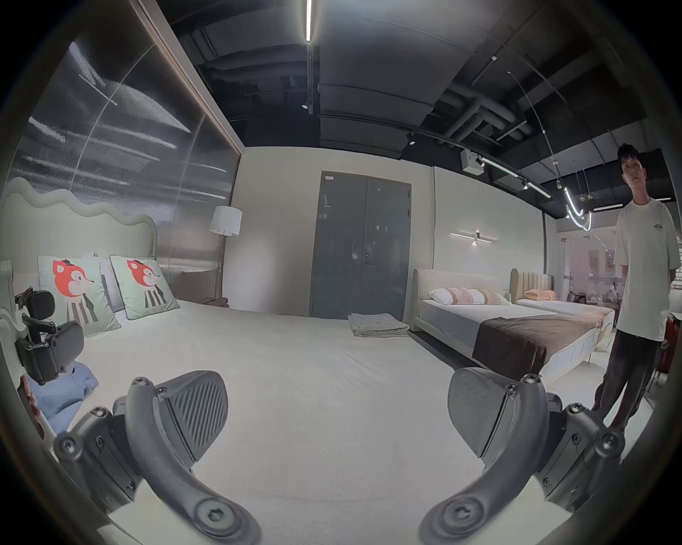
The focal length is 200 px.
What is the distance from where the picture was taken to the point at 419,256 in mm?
3003

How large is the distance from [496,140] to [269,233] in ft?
15.578

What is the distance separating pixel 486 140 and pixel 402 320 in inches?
159.03

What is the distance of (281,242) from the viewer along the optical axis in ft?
9.210

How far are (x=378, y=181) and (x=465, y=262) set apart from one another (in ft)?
6.539

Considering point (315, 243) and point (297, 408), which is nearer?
point (297, 408)

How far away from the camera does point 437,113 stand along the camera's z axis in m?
2.465

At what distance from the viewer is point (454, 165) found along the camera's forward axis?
10.052 feet

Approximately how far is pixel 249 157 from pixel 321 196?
4.669ft

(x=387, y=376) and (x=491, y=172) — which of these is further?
(x=491, y=172)

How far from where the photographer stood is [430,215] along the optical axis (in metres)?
3.011

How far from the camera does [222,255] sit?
8.752ft

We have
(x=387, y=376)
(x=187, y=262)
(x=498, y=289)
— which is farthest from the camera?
(x=498, y=289)

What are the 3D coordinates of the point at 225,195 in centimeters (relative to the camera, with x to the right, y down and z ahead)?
(-171.6, -115.8, 252.5)

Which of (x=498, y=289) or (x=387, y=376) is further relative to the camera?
(x=498, y=289)

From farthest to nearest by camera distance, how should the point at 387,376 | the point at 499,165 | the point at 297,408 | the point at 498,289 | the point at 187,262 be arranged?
the point at 498,289 → the point at 499,165 → the point at 187,262 → the point at 387,376 → the point at 297,408

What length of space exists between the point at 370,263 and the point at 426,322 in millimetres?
1163

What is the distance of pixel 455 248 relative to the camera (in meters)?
3.038

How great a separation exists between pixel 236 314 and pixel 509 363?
1911 millimetres

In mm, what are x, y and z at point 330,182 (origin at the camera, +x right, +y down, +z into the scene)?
(-165, -1374, 2859)

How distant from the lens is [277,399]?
0.419 meters

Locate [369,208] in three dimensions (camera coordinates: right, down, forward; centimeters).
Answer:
(43.6, -98.3, 292.2)

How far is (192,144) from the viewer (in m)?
1.499
